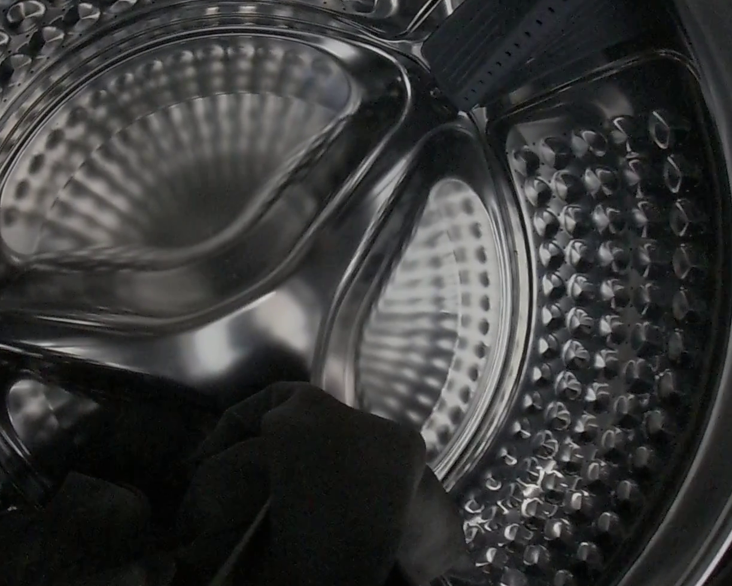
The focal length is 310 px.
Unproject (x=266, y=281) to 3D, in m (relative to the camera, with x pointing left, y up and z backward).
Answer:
(0.058, 0.007, -0.175)

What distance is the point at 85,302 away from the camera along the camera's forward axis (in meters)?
0.14

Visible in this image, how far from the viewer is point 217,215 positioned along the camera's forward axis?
0.577 ft

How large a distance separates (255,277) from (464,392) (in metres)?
0.23

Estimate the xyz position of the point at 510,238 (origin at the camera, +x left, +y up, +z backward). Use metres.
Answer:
(-0.140, 0.054, -0.293)

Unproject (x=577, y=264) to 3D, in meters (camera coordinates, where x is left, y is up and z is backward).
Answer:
(-0.175, 0.026, -0.239)

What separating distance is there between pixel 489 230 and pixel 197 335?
10.57 inches

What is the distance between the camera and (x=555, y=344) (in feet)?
0.88

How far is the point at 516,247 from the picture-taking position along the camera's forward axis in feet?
0.96

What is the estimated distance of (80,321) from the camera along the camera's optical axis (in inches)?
5.52

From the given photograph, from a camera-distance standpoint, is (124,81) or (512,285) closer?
(124,81)

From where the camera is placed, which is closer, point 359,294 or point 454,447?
point 359,294

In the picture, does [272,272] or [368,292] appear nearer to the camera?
[272,272]

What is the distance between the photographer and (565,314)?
0.26 m

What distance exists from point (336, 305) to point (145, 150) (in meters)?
0.18

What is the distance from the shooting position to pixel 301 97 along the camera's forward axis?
0.701 feet

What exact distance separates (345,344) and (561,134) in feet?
0.72

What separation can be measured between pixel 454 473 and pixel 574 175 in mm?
282

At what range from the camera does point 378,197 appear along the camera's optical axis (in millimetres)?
214

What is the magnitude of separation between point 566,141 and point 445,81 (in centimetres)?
9.7

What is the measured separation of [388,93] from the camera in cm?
22.5
